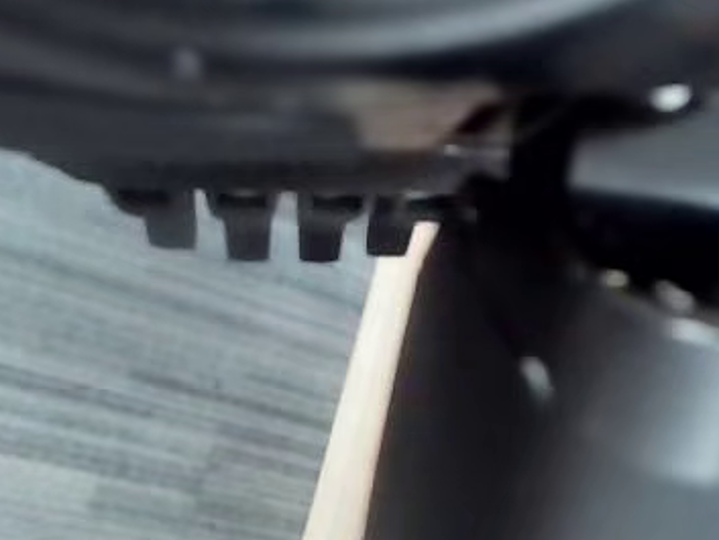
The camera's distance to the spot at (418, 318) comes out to 0.068 metres.
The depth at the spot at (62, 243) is 0.530 metres.
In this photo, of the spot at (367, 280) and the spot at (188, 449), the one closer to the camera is the spot at (188, 449).
